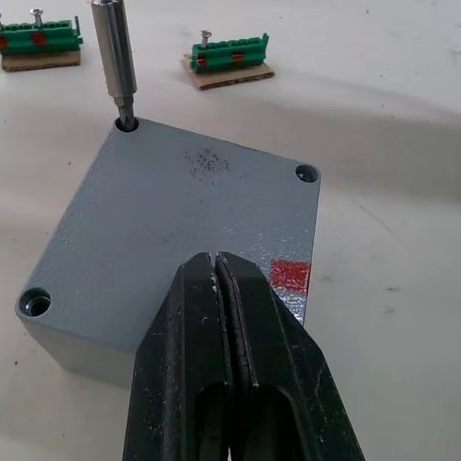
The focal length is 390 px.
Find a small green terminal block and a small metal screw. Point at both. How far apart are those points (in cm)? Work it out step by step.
Small green terminal block: at (242, 53), depth ≈ 22.6 cm
Small metal screw: at (37, 17), depth ≈ 20.6 cm
Gap across the image ≈ 11.4 cm
Depth gap = 22.6 - 20.6 = 2.0 cm
Straight-line distance = sqrt(gap across the image^2 + depth gap^2) = sqrt(11.4^2 + 2.0^2) = 11.6 cm
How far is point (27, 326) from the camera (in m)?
0.10
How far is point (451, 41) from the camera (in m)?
0.28
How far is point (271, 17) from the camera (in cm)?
27.0
